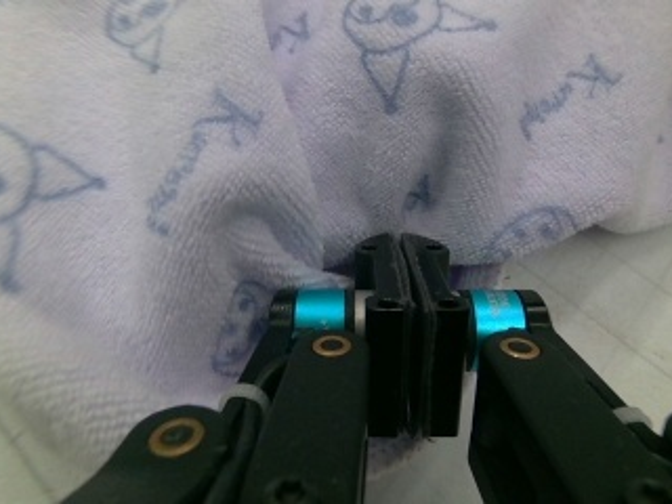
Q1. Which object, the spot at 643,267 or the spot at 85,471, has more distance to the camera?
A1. the spot at 643,267

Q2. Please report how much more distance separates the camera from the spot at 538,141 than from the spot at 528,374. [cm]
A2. around 4.6 centimeters

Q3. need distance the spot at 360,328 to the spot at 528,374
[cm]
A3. around 2.9 centimeters

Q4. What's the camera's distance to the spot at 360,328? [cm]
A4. around 8.2 centimeters

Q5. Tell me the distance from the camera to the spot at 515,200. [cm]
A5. around 10.5 centimeters

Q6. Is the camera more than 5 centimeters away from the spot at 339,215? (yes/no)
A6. yes

